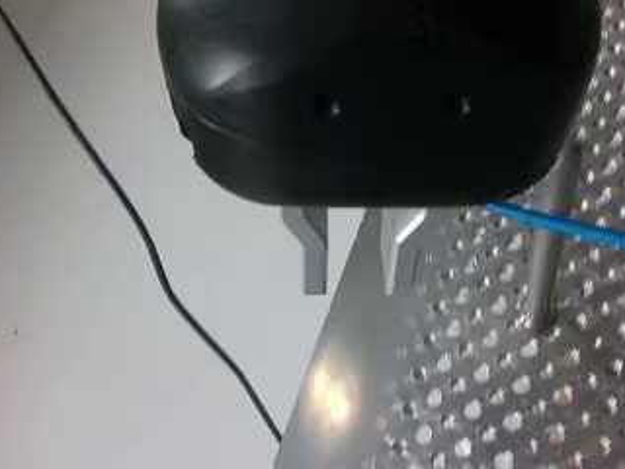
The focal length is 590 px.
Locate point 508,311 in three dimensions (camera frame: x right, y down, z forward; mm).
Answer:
(106, 42, 321)

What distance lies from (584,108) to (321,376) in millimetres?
228

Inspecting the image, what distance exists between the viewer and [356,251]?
364 millimetres

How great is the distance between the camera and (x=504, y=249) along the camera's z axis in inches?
13.34

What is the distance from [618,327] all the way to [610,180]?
89mm

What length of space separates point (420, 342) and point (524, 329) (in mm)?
55

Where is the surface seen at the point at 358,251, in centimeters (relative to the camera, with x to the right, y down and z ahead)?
(2.8, 1.0, 36.3)

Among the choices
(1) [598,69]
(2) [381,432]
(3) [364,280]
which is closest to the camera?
(2) [381,432]

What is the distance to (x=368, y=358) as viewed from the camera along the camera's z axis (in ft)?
1.081

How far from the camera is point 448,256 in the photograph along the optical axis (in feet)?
1.135

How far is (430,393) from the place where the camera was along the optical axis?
1.020ft

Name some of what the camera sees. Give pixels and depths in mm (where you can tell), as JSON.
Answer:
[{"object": "post", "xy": [549, 243], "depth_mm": 238}, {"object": "thin black wire", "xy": [139, 225]}, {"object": "cable", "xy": [606, 233]}]

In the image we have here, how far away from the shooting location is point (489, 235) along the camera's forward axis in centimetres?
34.5

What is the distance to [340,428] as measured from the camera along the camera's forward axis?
0.315 metres

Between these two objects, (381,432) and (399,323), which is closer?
(381,432)

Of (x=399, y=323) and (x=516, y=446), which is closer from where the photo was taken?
(x=516, y=446)

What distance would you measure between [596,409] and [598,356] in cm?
2.7

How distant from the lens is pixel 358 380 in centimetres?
32.5
